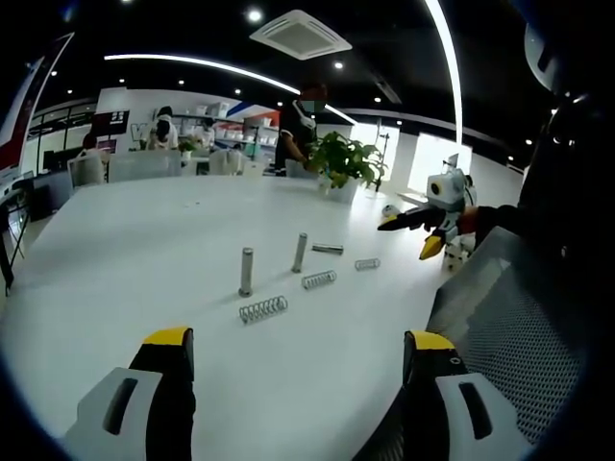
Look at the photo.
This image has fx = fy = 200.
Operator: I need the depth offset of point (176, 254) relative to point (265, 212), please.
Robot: About -0.295m
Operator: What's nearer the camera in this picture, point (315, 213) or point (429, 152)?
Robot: Point (315, 213)
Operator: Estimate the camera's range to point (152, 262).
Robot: About 0.230m
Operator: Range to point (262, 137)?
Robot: About 4.273m
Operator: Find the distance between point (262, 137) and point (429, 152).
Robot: About 4.122m
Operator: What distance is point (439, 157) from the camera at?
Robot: About 3.982m
